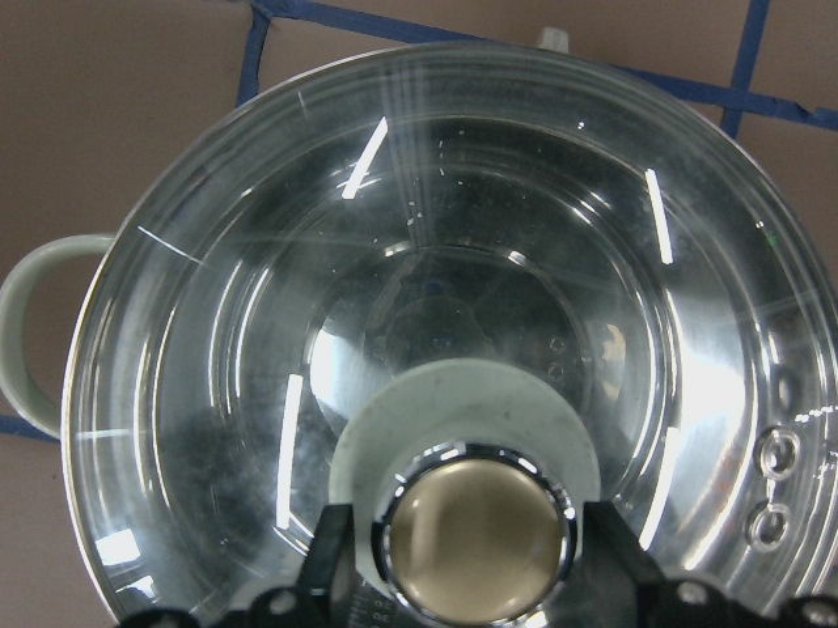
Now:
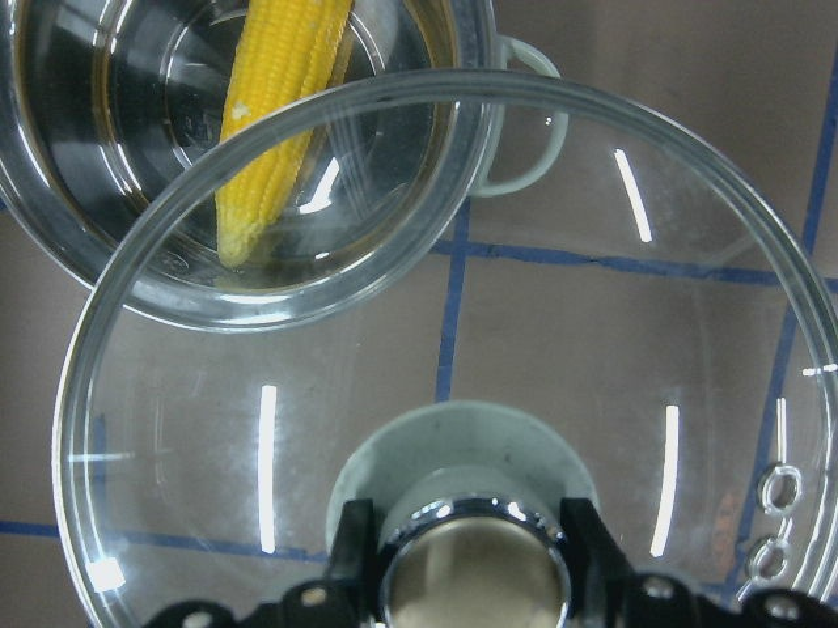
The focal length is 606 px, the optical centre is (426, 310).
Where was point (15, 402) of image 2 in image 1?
out of view
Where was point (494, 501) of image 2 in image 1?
moved
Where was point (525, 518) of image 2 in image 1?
moved
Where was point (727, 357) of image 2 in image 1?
out of view
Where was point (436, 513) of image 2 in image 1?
moved
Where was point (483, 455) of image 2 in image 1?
moved
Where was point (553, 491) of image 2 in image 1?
moved
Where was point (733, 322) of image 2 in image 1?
out of view
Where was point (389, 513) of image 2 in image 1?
moved
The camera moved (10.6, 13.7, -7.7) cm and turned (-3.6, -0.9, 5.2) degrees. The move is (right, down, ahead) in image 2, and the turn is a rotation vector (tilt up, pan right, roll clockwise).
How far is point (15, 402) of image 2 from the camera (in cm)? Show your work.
Same point in image 1: out of view, so can't triangulate
Estimated depth ≈ 43.0 cm
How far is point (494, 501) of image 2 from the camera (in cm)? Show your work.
Same point in image 1: it moved, so can't triangulate
Estimated depth ≈ 13.1 cm
